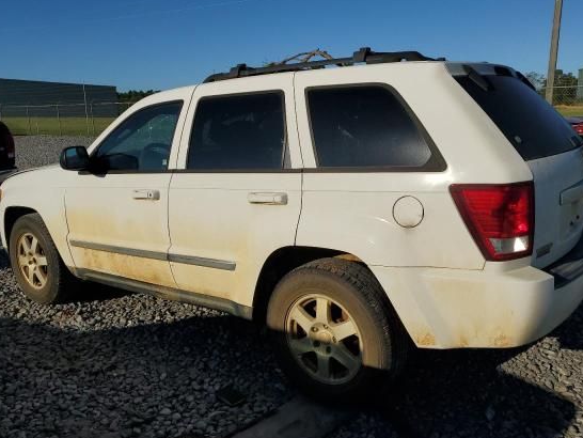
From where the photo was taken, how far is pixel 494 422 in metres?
2.87

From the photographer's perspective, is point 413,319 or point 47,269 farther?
point 47,269

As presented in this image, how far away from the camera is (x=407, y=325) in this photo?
8.85 feet

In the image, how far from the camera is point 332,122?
3007mm

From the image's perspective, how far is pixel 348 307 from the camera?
2838 mm

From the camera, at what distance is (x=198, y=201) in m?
3.41

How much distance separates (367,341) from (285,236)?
2.38ft

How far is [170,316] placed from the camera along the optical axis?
4.42 metres

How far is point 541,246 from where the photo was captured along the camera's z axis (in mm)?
2642

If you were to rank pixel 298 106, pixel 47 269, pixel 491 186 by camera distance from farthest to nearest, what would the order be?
pixel 47 269
pixel 298 106
pixel 491 186

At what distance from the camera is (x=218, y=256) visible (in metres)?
3.36

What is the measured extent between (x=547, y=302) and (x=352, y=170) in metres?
1.15

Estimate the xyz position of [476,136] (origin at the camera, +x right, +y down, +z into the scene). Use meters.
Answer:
(0.90, -0.40, 2.57)

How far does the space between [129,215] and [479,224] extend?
7.99ft

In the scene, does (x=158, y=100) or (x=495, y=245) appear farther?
(x=158, y=100)

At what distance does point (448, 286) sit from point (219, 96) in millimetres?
1956

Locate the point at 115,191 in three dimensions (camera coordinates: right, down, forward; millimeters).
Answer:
(-1287, -200, 3911)

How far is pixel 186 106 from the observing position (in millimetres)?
3685

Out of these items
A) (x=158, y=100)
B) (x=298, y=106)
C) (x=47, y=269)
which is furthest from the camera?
(x=47, y=269)

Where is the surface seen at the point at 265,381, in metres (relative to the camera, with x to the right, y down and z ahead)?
(-0.16, 1.03, 3.37)

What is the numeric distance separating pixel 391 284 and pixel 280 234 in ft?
2.31

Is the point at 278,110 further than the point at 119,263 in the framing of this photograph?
No

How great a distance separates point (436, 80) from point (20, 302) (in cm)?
412
